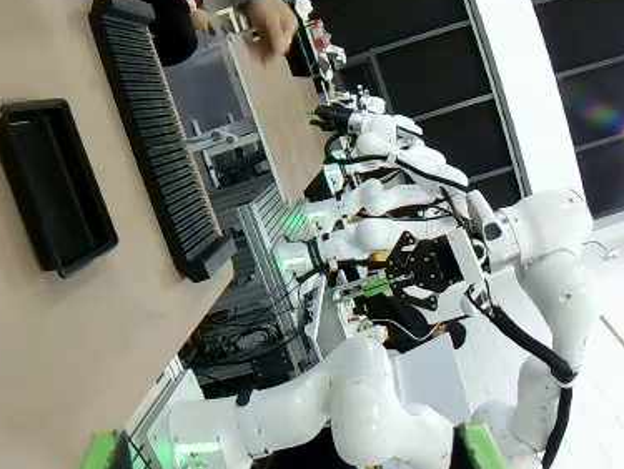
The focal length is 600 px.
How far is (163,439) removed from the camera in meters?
0.950

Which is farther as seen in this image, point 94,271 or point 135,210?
point 135,210

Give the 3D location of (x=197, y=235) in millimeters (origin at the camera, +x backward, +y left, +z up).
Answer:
(-1000, 193, -1)

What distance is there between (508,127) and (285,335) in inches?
132.63

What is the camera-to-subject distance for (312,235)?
7.529 ft

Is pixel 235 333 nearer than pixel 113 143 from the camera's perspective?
No

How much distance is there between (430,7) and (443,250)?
4.346 metres

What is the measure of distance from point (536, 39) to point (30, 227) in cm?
476.6

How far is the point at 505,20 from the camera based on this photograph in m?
4.523

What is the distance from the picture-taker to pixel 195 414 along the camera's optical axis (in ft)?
3.260

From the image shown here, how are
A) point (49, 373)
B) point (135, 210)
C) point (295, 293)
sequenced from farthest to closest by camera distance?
point (295, 293)
point (135, 210)
point (49, 373)

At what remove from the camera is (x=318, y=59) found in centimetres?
353.5

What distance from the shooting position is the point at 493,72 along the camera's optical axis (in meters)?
4.688

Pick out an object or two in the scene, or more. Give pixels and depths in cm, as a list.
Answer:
- rack (150, 127): 92.9 cm

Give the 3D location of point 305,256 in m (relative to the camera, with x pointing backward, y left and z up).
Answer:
(-2.270, 0.025, -0.085)

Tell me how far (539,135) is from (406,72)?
1225 millimetres

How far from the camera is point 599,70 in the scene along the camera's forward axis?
14.876 ft

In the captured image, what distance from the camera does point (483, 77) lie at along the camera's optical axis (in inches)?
187.30
